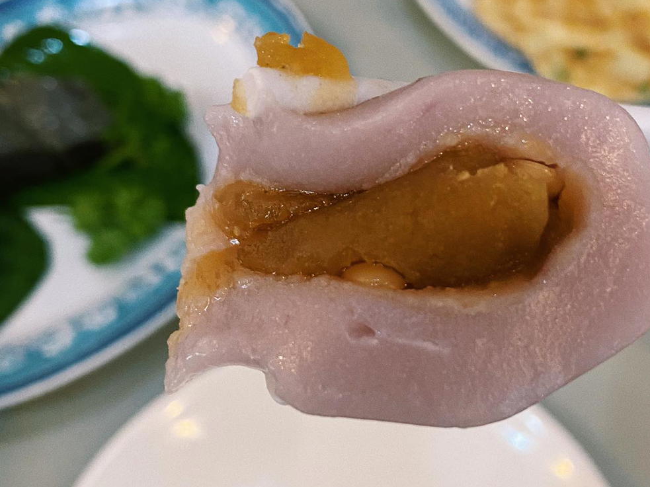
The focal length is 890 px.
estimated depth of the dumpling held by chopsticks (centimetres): 10.0
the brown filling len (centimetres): 4.3
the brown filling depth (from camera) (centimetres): 9.9
